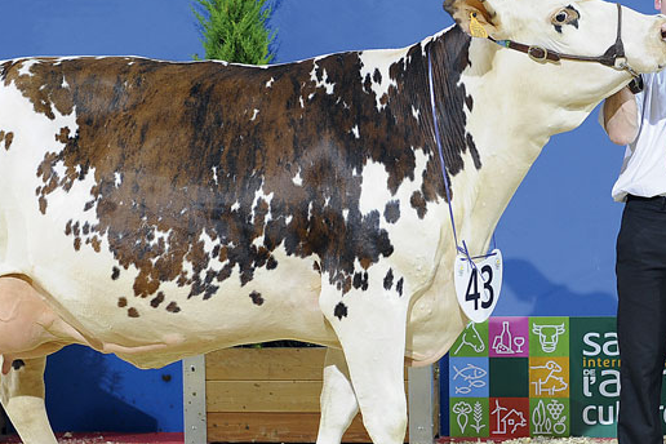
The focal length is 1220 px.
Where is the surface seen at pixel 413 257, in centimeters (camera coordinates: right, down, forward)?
(24, 10, 357)

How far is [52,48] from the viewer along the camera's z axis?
6.52 m

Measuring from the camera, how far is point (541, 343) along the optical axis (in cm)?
600

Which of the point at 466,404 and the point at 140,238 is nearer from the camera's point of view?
the point at 140,238

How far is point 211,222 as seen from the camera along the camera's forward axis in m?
3.70

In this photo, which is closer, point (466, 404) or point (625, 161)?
point (625, 161)

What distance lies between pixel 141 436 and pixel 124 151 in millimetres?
3049

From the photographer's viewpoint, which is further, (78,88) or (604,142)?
(604,142)

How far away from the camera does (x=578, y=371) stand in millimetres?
5970

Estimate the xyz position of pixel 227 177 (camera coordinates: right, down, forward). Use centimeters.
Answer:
(-32, -13, 372)

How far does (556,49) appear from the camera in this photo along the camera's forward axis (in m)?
3.55

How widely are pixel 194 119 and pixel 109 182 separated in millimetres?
327

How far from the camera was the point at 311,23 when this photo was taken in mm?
6498

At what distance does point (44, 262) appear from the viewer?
12.4 feet

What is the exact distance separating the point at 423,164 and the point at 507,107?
1.00 feet

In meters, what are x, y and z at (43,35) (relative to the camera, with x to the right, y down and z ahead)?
(-1.53, -0.98, 6.57)

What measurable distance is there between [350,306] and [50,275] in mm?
936

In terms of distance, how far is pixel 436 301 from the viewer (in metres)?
3.70

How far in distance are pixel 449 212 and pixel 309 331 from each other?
0.58m

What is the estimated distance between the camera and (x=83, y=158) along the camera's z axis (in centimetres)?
380

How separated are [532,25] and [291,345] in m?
2.86
